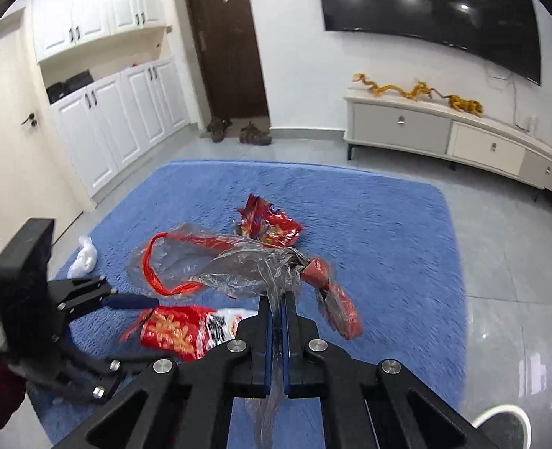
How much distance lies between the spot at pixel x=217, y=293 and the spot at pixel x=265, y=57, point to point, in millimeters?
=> 1726 mm
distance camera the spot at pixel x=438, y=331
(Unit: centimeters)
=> 17.1 cm
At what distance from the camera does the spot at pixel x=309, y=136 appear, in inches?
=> 67.4 in
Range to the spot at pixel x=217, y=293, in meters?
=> 0.248 m
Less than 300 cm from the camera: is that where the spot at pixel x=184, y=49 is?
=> yes
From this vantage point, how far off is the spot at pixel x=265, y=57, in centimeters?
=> 139.7 cm
